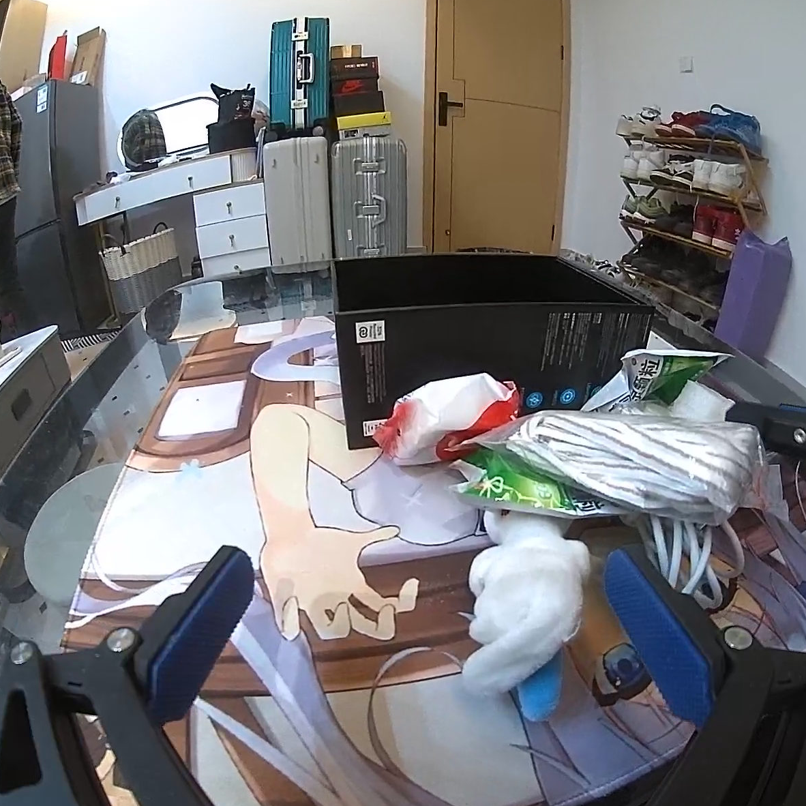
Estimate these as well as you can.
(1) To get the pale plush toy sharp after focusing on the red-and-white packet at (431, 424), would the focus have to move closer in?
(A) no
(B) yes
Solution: (B)
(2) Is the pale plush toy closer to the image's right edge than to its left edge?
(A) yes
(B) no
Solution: (A)
